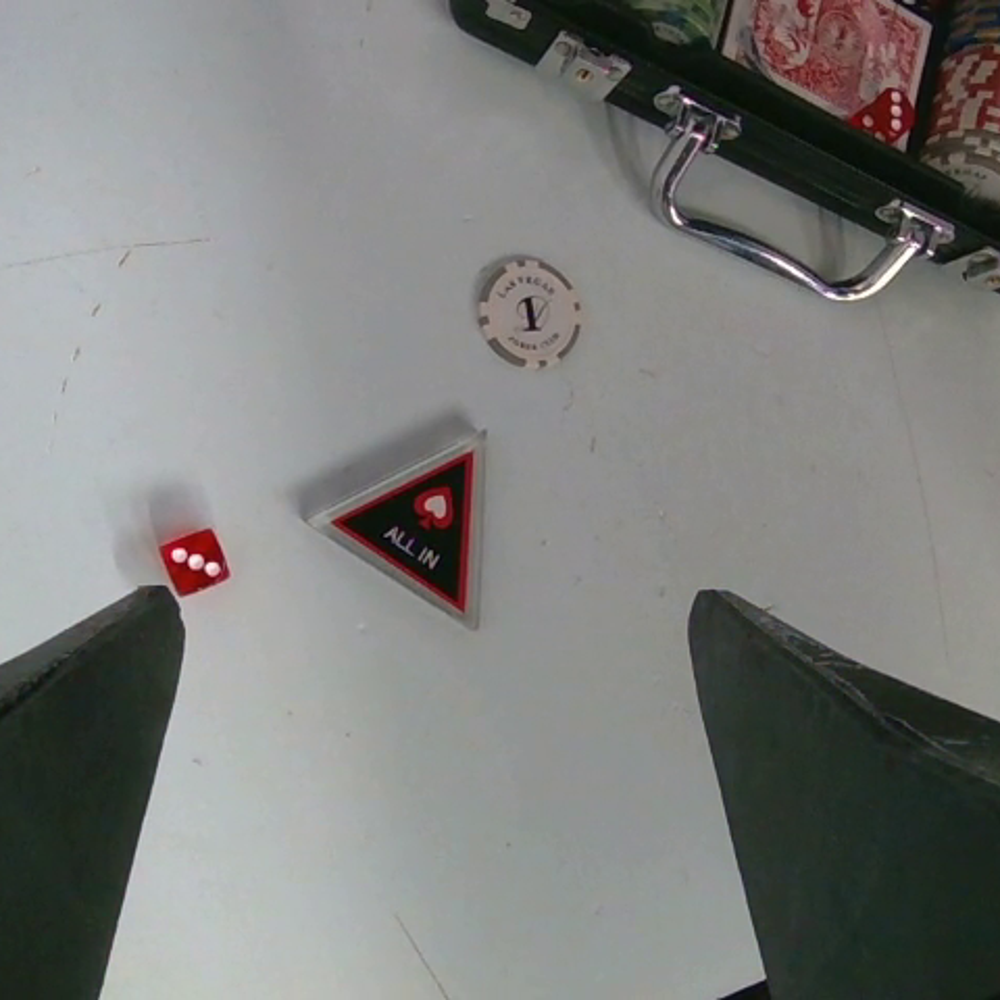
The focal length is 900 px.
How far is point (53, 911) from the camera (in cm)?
10.0
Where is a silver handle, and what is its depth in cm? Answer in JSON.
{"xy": [703, 126], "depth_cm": 32.5}
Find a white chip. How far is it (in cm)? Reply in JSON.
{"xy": [530, 307], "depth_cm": 33.1}
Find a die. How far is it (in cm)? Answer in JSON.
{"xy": [192, 557], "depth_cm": 27.6}
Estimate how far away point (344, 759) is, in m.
0.30
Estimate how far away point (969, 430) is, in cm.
39.7
